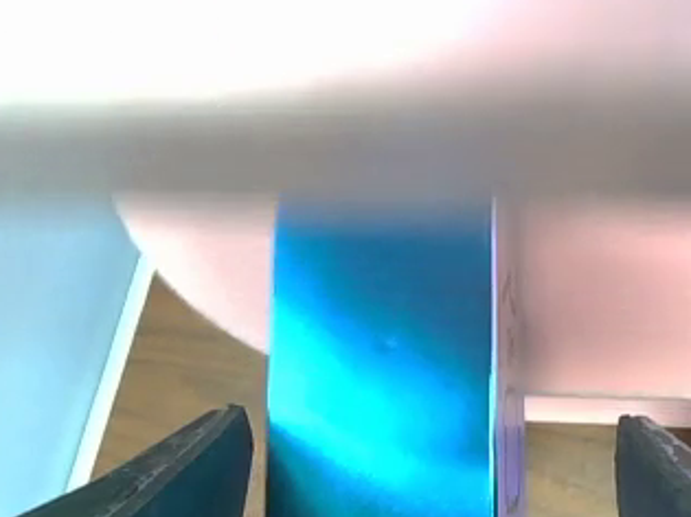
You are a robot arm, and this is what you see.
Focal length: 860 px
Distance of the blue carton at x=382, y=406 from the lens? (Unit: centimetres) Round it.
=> That's 14cm.
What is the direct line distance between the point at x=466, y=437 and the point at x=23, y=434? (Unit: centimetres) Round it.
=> 33cm
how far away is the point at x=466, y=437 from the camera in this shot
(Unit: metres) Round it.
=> It's about 0.14m away.
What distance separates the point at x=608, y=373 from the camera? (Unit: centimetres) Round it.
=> It's roughly 18cm from the lens.
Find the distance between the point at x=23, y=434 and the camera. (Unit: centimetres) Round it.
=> 41cm, roughly.
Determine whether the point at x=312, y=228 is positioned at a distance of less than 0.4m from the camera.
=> Yes
